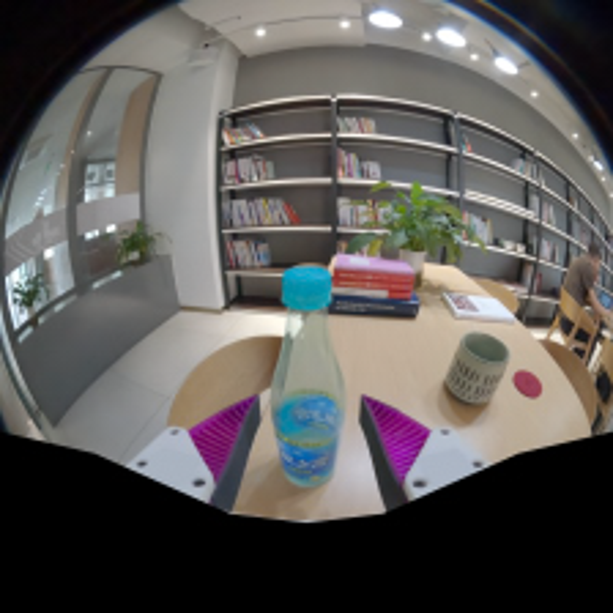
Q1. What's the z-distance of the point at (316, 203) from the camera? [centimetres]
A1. roughly 208.7 centimetres

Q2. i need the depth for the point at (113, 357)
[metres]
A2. roughly 1.477 metres

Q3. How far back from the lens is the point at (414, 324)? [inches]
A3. roughly 21.6 inches

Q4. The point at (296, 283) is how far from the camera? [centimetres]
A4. roughly 13.7 centimetres

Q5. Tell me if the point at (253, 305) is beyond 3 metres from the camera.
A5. no

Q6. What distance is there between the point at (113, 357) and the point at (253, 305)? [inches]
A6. roughly 59.3 inches

